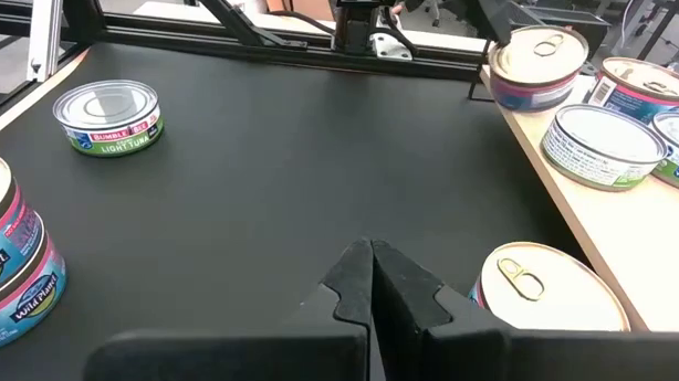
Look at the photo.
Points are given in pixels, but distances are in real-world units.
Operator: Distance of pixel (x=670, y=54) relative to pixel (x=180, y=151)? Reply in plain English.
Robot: The direct distance between pixel (x=180, y=151) and pixel (x=670, y=54) works out to 4.112 meters.
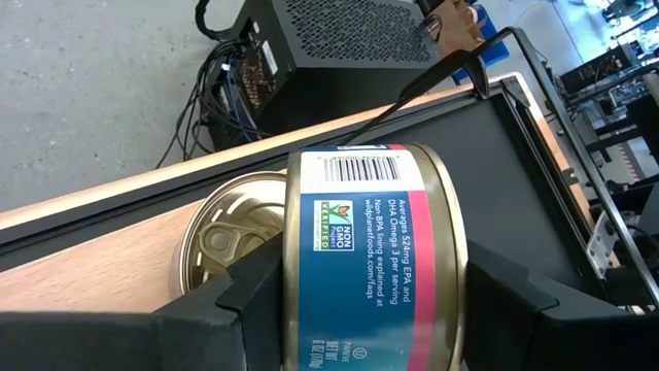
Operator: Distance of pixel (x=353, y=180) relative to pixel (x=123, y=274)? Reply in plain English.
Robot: The direct distance between pixel (x=123, y=274) and pixel (x=353, y=180) works out to 0.123 meters.
